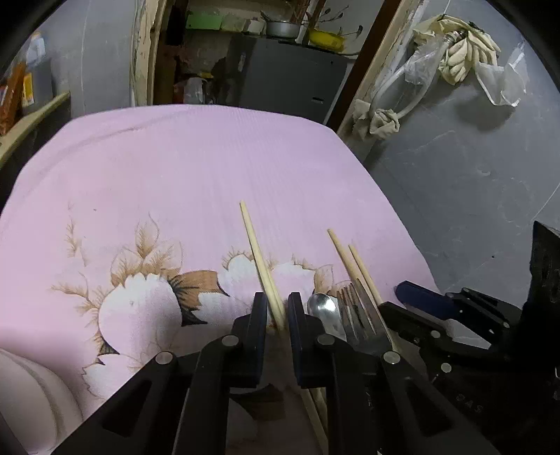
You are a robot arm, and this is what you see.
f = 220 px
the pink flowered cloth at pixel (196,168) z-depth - 171 millimeters
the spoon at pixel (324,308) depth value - 131 millimeters
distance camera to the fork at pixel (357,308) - 141 millimeters
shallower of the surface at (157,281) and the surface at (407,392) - The surface at (407,392)
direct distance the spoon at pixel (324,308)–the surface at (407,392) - 83 millimeters
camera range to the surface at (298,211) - 179 millimeters
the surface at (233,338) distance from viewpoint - 78 millimeters
